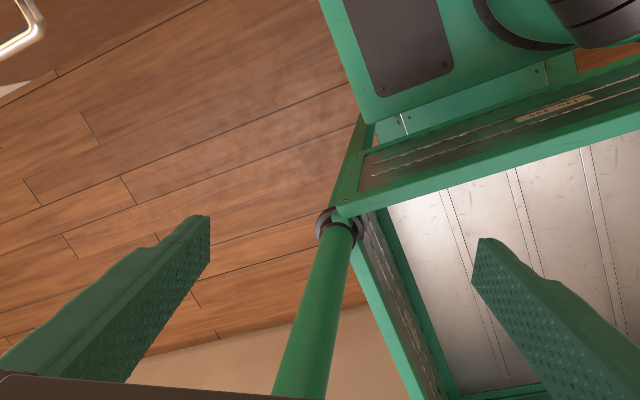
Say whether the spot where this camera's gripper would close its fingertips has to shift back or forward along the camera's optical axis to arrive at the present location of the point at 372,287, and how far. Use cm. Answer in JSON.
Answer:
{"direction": "forward", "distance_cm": 23.4}

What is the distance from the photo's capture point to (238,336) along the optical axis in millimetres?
1845

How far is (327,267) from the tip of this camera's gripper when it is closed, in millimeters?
145

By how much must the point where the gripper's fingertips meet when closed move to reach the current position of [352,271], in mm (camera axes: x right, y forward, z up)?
(114, 1419, -251)

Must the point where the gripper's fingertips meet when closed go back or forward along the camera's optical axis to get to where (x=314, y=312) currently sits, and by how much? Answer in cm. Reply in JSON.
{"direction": "forward", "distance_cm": 8.9}

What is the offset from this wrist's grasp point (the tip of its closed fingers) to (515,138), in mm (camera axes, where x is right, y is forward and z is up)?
(171, 187, 82)

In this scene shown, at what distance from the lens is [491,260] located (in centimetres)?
18.4

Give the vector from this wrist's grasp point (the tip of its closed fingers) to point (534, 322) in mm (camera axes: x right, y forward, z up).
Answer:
(63, -61, -18)

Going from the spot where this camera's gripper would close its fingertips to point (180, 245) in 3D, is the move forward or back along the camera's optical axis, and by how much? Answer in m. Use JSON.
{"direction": "back", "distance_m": 0.041}

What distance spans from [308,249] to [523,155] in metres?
1.291

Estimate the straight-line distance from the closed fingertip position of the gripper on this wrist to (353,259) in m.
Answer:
0.229

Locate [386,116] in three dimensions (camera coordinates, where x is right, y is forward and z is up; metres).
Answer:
(0.092, 0.587, 0.116)

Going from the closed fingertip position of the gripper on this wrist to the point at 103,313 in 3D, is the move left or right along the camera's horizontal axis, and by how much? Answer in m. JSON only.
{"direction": "left", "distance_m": 0.069}

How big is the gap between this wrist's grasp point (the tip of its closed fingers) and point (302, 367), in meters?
0.089

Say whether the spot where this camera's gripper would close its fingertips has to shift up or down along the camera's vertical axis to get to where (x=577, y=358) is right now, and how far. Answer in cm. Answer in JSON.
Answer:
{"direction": "down", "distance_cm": 2.1}

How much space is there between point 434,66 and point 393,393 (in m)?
1.019

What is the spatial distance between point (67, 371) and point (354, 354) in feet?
4.787

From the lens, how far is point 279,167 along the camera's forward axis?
1.492m

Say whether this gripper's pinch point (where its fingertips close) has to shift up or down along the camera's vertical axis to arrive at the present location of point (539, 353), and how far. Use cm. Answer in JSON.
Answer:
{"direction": "down", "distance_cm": 2.6}

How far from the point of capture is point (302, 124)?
1.415 m
